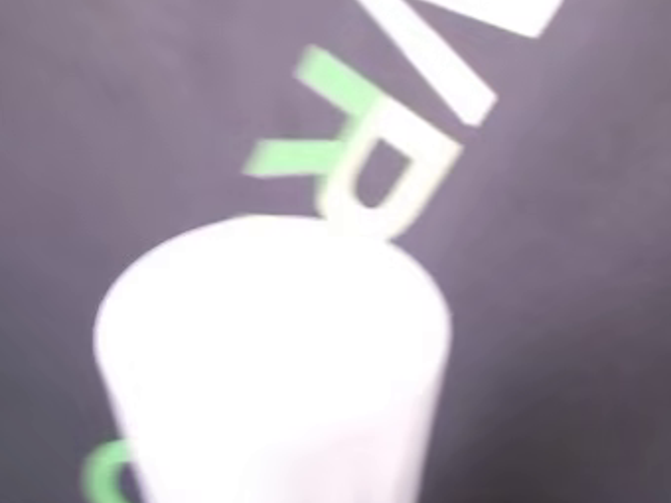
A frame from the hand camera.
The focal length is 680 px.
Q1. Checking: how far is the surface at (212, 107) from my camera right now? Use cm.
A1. 17.0 cm

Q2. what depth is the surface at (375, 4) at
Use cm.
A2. 15.6 cm

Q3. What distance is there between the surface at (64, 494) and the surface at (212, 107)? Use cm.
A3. 13.4 cm

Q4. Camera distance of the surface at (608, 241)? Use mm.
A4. 156 mm

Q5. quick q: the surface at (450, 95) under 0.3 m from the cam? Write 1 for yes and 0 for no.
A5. 1

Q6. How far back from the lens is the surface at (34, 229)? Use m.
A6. 0.190 m

